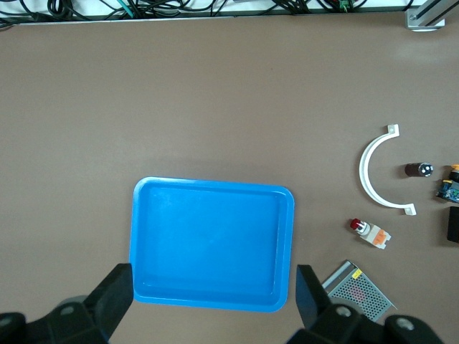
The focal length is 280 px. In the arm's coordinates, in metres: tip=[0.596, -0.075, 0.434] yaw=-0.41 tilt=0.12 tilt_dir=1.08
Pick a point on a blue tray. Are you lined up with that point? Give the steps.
Blue tray: at (211, 241)
Going straight down, the gripper lands at: (225, 211)
Gap right in the picture ≈ -0.032 m
Gap up in the picture ≈ -0.066 m
Picture right, in the arm's axes = (cos(yaw), sin(yaw)) = (cos(-0.41), sin(-0.41)) = (0.917, -0.399)
Picture up, in the arm's axes = (-sin(yaw), cos(yaw)) = (0.399, 0.917)
Move = gap right × picture right + gap up × picture up = -0.032 × (0.917, -0.399) + (-0.066) × (0.399, 0.917) = (-0.056, -0.048) m
Target = tip + move = (0.596, -0.075) + (-0.056, -0.048) = (0.540, -0.123) m
Distance to move = √((-0.056)² + (-0.048)²) = 0.074 m
Lined up (within 0.02 m)? 0.074 ≥ 0.02, so no
